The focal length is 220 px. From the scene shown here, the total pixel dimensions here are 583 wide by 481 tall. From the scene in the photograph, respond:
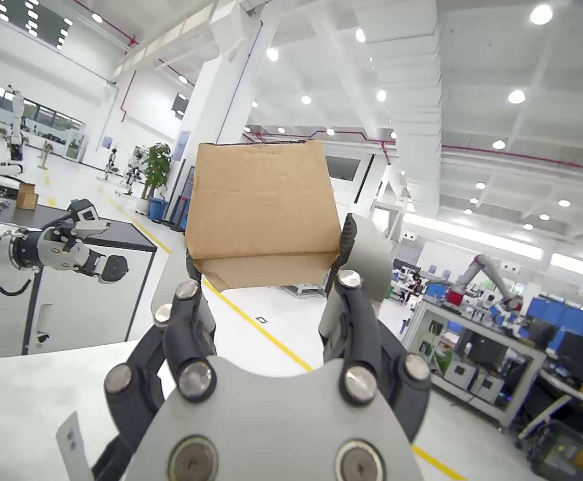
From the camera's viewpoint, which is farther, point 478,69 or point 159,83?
point 159,83

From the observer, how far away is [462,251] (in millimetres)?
5699

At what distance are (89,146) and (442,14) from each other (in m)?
7.88

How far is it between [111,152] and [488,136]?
8978 millimetres

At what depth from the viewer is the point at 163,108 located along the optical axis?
619.2cm

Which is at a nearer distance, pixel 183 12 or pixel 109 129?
pixel 183 12

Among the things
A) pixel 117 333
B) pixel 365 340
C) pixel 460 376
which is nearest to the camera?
pixel 365 340

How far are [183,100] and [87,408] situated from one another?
7754 mm

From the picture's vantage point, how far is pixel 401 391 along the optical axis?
0.07m

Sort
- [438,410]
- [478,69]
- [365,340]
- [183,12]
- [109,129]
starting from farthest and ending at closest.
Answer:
1. [109,129]
2. [183,12]
3. [478,69]
4. [438,410]
5. [365,340]

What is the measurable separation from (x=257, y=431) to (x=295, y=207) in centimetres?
9.2

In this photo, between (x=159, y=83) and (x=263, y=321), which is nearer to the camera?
(x=263, y=321)

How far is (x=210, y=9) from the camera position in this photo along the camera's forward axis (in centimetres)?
374.4

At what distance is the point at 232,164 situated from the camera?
128 millimetres

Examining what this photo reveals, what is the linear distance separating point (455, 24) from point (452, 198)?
172.98 inches

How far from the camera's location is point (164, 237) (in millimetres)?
4406

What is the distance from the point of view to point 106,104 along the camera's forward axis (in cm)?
553.8

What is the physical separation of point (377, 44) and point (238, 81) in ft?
10.08

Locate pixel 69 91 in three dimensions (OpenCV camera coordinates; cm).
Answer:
(-516.4, -350.1, 487.8)

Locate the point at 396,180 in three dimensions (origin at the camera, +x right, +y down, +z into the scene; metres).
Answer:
(3.400, -1.654, 6.494)

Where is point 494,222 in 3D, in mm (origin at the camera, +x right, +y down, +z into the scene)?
(5567, -352, 5432)

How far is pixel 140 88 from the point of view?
5708mm

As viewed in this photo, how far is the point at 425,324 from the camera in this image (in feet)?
8.41
